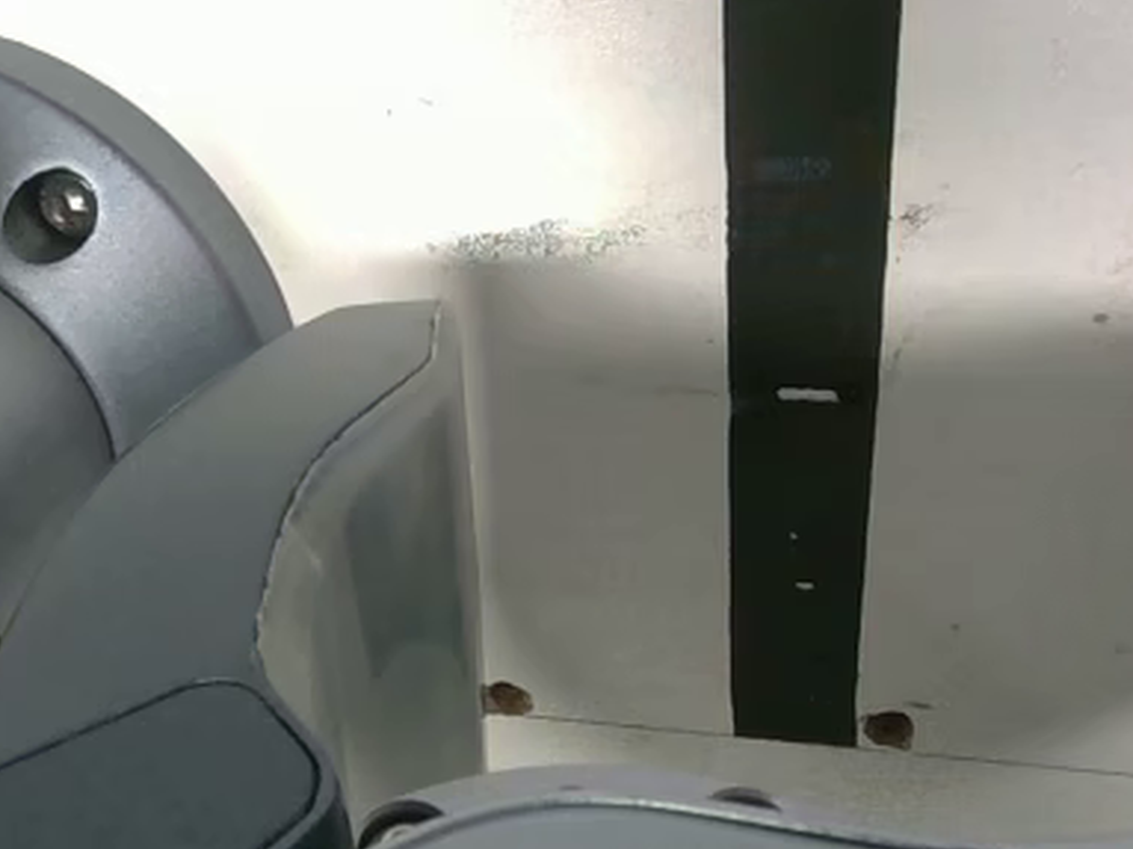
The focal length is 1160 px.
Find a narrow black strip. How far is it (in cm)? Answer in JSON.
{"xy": [806, 241], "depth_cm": 15.0}
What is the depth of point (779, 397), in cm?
16.2
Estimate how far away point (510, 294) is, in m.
0.164
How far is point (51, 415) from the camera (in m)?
0.155
